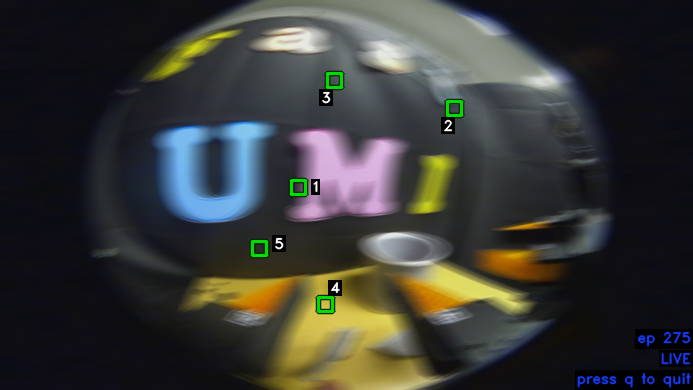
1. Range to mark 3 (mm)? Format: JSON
{"result_mm": 388}
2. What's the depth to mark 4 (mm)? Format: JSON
{"result_mm": 428}
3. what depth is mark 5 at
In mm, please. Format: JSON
{"result_mm": 428}
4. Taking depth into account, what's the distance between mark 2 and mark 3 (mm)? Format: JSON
{"result_mm": 609}
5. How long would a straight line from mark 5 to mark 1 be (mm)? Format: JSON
{"result_mm": 230}
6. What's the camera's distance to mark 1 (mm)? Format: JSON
{"result_mm": 426}
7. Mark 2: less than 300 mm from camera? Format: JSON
{"result": false}
